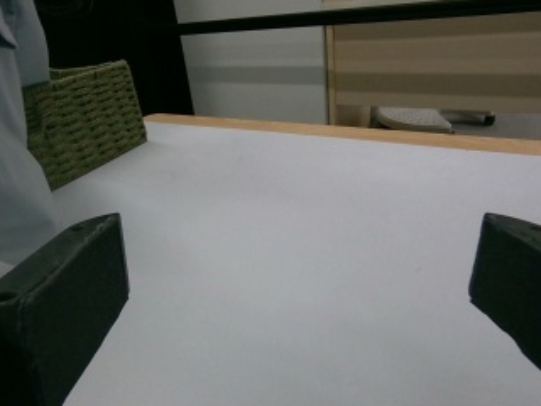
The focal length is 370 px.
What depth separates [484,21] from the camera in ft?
4.011

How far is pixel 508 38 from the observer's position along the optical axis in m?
1.217

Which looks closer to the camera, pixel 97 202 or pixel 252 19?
pixel 97 202

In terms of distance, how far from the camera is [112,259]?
0.083 meters

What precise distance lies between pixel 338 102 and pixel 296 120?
0.711 feet

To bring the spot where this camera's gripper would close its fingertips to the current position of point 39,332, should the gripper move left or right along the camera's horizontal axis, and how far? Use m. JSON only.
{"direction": "left", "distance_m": 0.045}

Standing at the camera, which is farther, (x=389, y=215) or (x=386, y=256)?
(x=389, y=215)

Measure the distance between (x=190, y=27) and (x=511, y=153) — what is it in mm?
1308

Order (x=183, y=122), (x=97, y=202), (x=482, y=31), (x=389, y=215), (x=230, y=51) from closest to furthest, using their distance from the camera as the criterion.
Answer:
(x=389, y=215) → (x=97, y=202) → (x=183, y=122) → (x=482, y=31) → (x=230, y=51)

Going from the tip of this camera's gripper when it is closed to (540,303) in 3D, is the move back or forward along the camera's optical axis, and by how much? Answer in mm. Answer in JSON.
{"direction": "back", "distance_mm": 35}

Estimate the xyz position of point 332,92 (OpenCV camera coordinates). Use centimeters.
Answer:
(26.8, -48.4, 160.9)

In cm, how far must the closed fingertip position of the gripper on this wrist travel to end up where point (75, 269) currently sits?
6.2

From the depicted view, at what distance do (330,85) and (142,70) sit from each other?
820 mm

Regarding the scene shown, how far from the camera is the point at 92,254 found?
7.5cm

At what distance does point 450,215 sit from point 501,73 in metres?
1.253

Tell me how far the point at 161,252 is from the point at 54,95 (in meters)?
0.265

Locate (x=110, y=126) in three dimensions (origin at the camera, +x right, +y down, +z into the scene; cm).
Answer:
(-22.2, -10.7, 50.4)

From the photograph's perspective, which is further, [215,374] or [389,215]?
[389,215]

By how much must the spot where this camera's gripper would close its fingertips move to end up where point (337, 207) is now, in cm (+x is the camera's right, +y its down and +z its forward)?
(5.5, -0.3, 23.3)

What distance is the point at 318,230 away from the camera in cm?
31.7

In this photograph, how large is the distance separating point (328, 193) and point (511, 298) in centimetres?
28.5

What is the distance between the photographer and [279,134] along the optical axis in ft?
1.720

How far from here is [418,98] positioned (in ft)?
4.831

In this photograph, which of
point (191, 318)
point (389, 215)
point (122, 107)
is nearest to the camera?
point (191, 318)

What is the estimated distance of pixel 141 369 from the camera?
21.6cm

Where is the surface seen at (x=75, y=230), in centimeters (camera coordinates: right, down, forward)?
(-4.2, 0.6, 7.8)

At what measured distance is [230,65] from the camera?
1.722m
